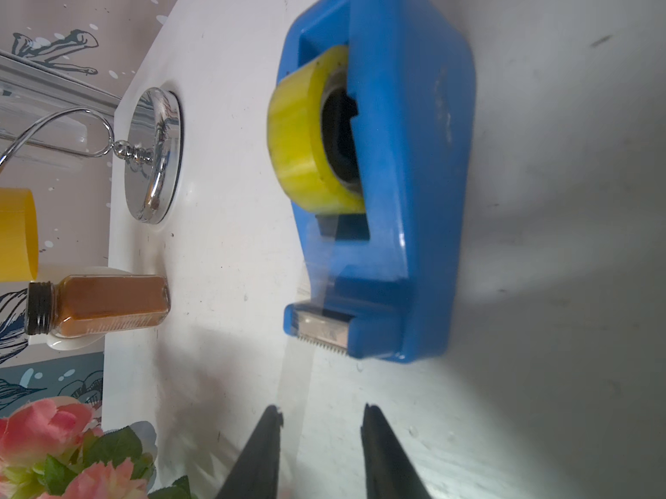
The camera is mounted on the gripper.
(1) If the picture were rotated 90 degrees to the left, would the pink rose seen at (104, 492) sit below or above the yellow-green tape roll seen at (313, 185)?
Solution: below
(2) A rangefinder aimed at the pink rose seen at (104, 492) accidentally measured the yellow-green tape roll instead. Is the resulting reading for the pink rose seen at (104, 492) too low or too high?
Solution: too low
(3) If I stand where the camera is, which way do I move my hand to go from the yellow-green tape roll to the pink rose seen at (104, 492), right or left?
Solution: left
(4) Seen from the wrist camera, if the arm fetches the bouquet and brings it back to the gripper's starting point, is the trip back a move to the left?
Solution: no
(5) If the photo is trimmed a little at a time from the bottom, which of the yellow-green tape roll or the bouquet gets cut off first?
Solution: the bouquet
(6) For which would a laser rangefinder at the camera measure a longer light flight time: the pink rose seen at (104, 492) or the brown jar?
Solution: the brown jar
